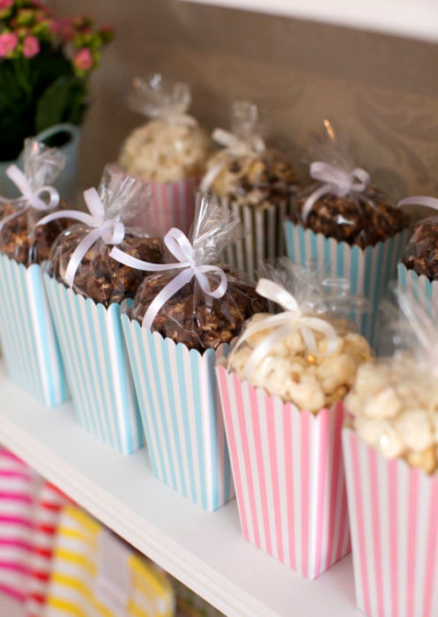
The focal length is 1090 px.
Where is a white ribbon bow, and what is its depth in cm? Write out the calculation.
Position in the image: (181, 278)
Opposite edges: (109, 254), (225, 274)
Apparent size = √((225 − 109)² + (274 − 254)²) = 118 px
Real size ≈ 7.9 cm
Distance = focal length × real size ÷ apparent size = 1090 × 7.9 ÷ 118 = 73.0 cm
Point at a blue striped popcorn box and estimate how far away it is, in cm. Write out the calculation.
Position in the image: (181, 414)
Opposite edges: (125, 314), (213, 509)
Apparent size = √((213 − 125)² + (509 − 314)²) = 214 px
Real size ≈ 14.8 cm
Distance = focal length × real size ÷ apparent size = 1090 × 14.8 ÷ 214 = 75.4 cm
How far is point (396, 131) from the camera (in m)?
0.899
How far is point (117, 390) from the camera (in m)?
0.815
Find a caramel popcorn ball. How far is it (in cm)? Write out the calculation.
Position in the image: (305, 367)
Opposite edges: (229, 363), (368, 360)
Apparent size = √((368 − 229)² + (363 − 360)²) = 139 px
Real size ≈ 8.5 cm
Distance = focal length × real size ÷ apparent size = 1090 × 8.5 ÷ 139 = 66.7 cm
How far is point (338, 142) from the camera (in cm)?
87.7
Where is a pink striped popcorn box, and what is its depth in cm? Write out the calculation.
Position in the image: (286, 475)
Opposite edges: (221, 366), (323, 570)
Apparent size = √((323 − 221)² + (570 − 366)²) = 228 px
Real size ≈ 14.4 cm
Distance = focal length × real size ÷ apparent size = 1090 × 14.4 ÷ 228 = 68.8 cm
